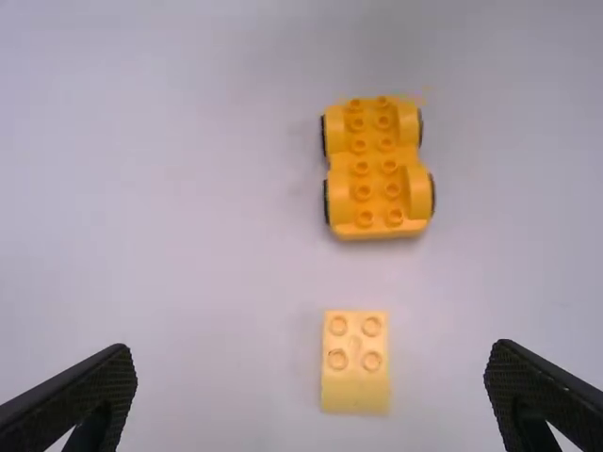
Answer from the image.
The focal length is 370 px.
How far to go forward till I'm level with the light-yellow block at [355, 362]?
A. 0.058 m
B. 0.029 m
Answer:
A
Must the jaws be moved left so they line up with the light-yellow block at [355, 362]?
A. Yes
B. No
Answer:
B
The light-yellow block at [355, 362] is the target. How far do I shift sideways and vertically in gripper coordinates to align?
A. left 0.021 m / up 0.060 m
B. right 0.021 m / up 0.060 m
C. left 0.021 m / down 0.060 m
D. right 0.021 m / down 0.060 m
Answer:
D
